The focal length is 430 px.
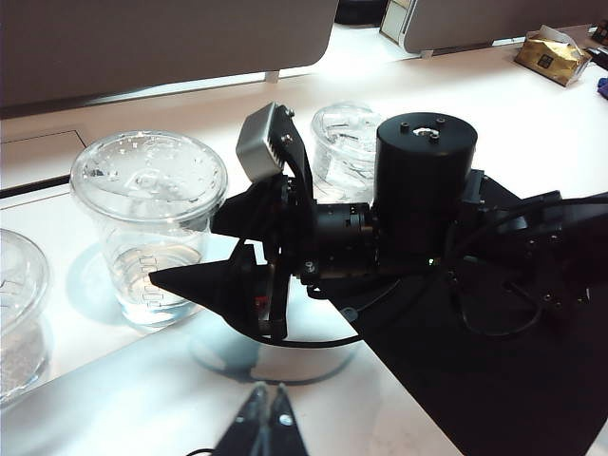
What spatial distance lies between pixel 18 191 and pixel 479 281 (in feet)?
1.455

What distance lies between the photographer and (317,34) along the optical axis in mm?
709

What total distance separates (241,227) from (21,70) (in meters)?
0.381

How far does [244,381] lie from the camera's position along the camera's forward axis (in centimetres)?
32.9

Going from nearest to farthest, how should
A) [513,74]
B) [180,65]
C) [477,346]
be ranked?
[477,346], [180,65], [513,74]

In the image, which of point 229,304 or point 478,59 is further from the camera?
point 478,59

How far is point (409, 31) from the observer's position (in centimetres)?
88.4

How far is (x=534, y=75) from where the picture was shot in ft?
3.376

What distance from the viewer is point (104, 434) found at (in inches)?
11.18

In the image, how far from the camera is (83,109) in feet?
1.842

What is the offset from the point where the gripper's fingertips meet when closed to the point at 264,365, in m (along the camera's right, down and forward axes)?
(-0.028, 0.070, 0.247)

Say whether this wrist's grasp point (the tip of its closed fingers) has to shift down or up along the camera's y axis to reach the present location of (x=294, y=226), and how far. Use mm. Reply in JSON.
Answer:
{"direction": "up", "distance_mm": 40}

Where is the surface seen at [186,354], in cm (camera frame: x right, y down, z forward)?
(-9.7, 9.7, 33.5)

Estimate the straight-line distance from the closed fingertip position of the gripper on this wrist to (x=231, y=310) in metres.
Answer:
0.196

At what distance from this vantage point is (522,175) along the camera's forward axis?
68.1 centimetres

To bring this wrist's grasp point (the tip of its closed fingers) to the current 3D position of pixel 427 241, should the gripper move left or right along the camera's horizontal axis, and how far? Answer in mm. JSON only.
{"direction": "right", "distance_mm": 85}

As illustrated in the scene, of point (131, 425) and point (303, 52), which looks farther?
point (303, 52)

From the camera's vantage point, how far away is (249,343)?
1.157ft

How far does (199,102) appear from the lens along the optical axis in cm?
63.5

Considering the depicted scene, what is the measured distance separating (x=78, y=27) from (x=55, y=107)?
115mm

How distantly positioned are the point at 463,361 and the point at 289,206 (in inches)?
9.21

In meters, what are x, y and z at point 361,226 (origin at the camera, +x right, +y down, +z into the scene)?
(0.033, -0.002, 0.287)

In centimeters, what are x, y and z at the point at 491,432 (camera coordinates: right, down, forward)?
(14.4, 16.3, 34.7)

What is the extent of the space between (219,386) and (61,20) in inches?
16.93

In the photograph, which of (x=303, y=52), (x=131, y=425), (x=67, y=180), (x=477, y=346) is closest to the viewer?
(x=131, y=425)

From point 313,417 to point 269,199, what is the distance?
16.8cm

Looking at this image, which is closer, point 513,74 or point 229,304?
point 229,304
